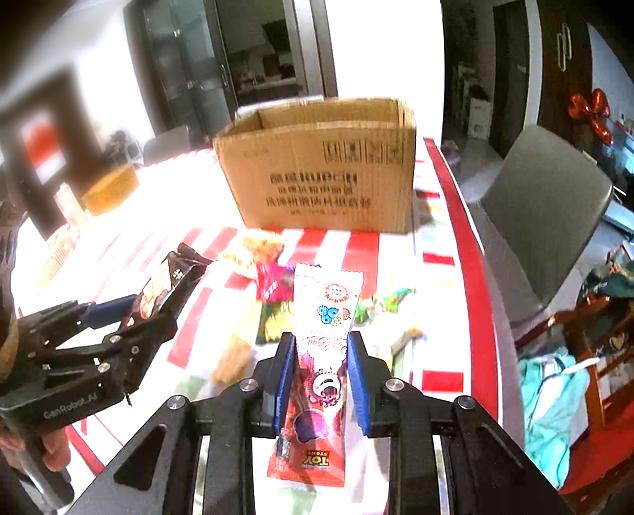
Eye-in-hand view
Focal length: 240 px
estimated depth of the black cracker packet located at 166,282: 142 mm.
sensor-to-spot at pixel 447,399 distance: 169 mm.
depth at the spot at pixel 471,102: 2132 mm.
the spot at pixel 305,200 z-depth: 291 mm.
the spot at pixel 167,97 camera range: 1302 mm.
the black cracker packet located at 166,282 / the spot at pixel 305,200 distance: 196 mm.
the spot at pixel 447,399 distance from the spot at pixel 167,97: 2341 mm.
